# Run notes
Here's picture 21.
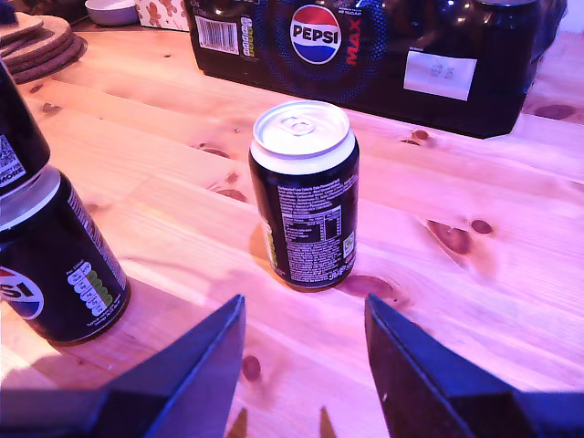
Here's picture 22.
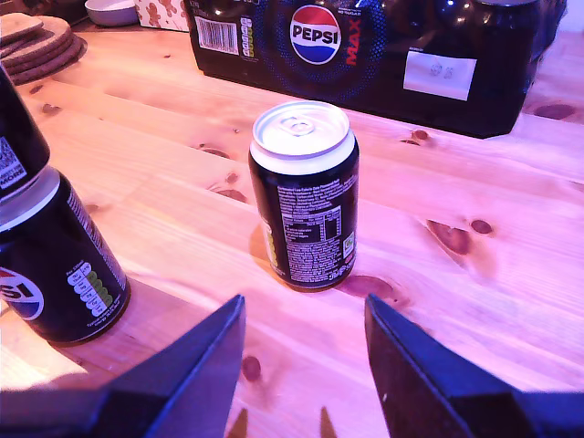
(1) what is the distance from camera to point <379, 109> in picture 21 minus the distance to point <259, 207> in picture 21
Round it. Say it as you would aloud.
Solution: Eighteen centimetres.
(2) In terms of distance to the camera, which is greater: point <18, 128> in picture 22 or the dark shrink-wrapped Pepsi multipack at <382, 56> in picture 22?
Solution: The dark shrink-wrapped Pepsi multipack at <382, 56> in picture 22.
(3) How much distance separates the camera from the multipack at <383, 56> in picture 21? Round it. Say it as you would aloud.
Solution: Thirty-nine centimetres.
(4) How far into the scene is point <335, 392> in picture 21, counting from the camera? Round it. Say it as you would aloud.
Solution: Twenty-four centimetres.
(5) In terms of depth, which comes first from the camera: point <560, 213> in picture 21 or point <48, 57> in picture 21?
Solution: Point <560, 213> in picture 21.
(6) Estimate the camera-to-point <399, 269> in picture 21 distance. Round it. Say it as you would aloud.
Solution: Twenty-nine centimetres.
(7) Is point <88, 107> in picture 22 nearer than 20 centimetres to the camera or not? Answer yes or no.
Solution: No.
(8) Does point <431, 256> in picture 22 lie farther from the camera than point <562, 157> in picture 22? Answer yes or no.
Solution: No.
